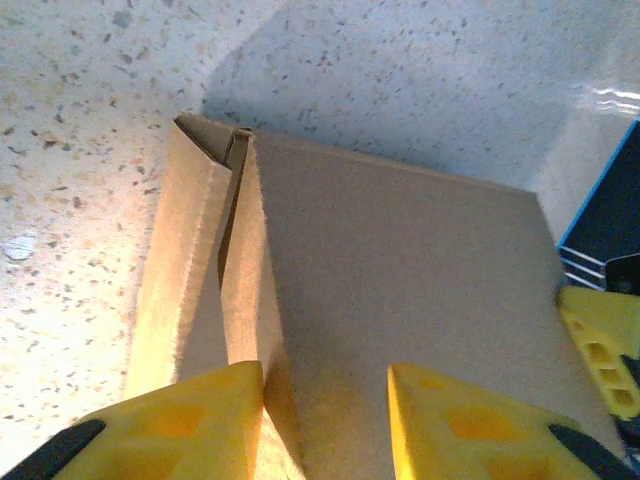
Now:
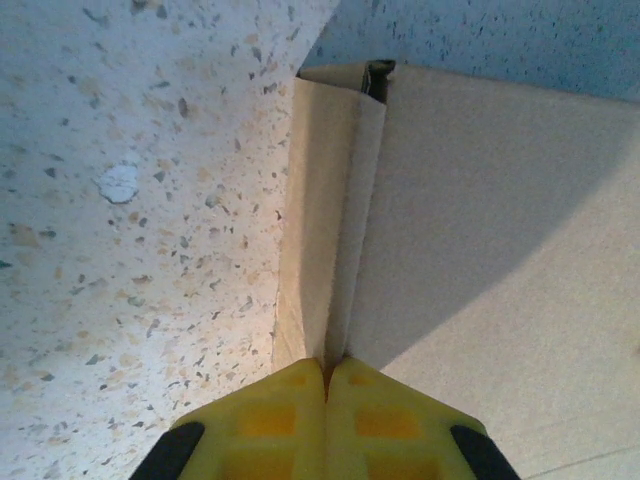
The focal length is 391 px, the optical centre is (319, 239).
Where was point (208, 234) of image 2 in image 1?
[89, 284]
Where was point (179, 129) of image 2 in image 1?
[72, 215]
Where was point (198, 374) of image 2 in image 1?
[68, 384]
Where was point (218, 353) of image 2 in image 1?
[89, 370]
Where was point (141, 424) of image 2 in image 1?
[11, 417]
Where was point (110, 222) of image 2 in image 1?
[8, 272]
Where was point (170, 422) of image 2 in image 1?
[38, 419]
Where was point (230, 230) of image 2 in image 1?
[108, 282]
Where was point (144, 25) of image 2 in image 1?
[52, 154]
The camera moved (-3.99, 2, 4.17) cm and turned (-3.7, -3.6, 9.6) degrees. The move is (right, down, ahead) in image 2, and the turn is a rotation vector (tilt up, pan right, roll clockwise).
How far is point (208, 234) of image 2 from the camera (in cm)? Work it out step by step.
Match in image 1: (89, 284)
Lens distortion: small
With the camera's turn undone = (89, 284) rotated by (3.7, 3.6, -9.6) degrees = (131, 292)
Parallax in x = 131 − 208 = -77 px
Pixels from centre = 131 − 319 = -188 px
Depth = (focal length × move right − pixels from centre × move ahead) ÷ parallax = (391 × (-3.99) − (-188) × 4.17) ÷ (-77) = (-1560.09 − (-783.96)) ÷ (-77) = -776.13 ÷ (-77) = 10.1 cm
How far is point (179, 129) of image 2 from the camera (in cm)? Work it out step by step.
Match in image 1: (72, 215)
Lens distortion: small
With the camera's turn undone = (72, 215) rotated by (3.7, 3.6, -9.6) degrees = (102, 229)
Parallax in y = 229 − 129 = 100 px
Pixels from centre = 229 − 239 = -10 px
Depth = (focal length × move down − pixels from centre × move ahead) ÷ parallax = (391 × 2 − (-10) × 4.17) ÷ 100 = (782 − (-41.7)) ÷ 100 = 823.7 ÷ 100 = 8.2 cm
